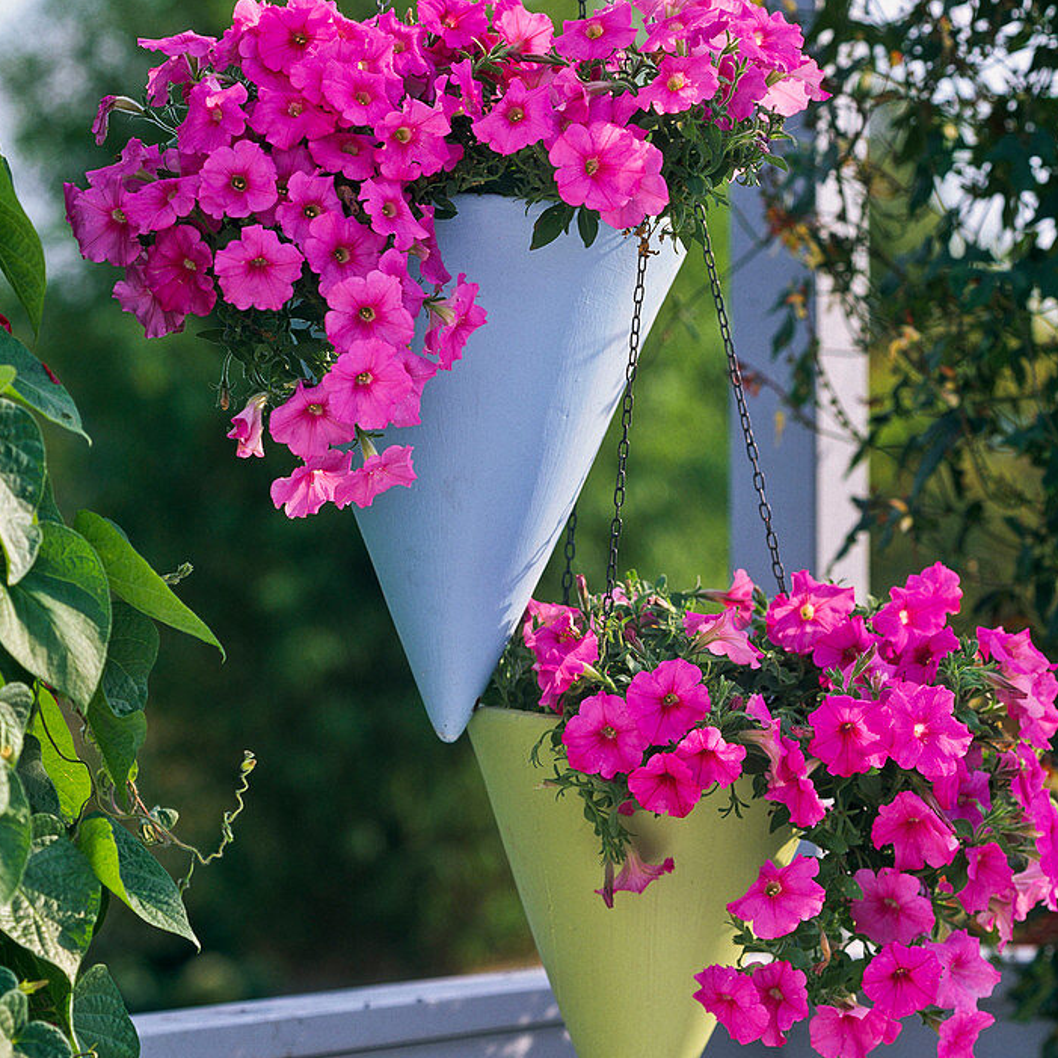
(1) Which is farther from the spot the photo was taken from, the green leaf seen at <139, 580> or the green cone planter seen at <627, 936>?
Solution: The more distant is the green cone planter.
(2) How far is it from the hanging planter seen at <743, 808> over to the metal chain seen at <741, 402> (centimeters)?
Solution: Looks like 32.7 cm.
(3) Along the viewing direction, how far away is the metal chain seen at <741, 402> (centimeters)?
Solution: 177.3 cm or so.
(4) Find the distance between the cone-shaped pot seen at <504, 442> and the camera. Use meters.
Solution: It's about 1.611 m away.
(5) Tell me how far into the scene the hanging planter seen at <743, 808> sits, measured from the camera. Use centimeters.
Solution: The camera is 161.3 cm from the hanging planter seen at <743, 808>.
